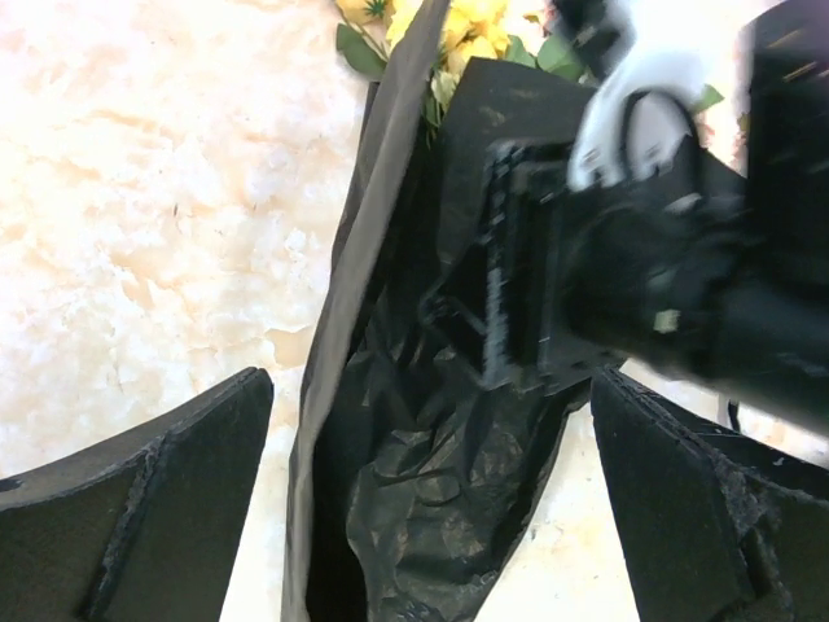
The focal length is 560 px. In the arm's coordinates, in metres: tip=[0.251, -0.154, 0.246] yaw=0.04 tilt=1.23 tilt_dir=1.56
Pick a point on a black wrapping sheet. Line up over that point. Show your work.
Black wrapping sheet: at (421, 459)
Going straight down, the gripper lands at: (388, 457)
Offset right in the image ≈ 0.020 m
Offset up in the image ≈ 0.000 m
Image right, in the arm's axes = (cos(yaw), sin(yaw)) = (cos(0.04), sin(0.04)) = (0.999, 0.040)
Image up, in the arm's axes = (-sin(yaw), cos(yaw)) = (-0.040, 0.999)
Move = offset right × image right + offset up × image up = 0.020 × (0.999, 0.040) + 0.000 × (-0.040, 0.999) = (0.020, 0.001) m
Goal = tip + move = (0.251, -0.154) + (0.020, 0.001) = (0.271, -0.153) m
Distance to move = √(0.020² + 0.001²) = 0.02002 m
Lined up before the move (within 0.02 m)? 0.02002 ≥ 0.02, so no
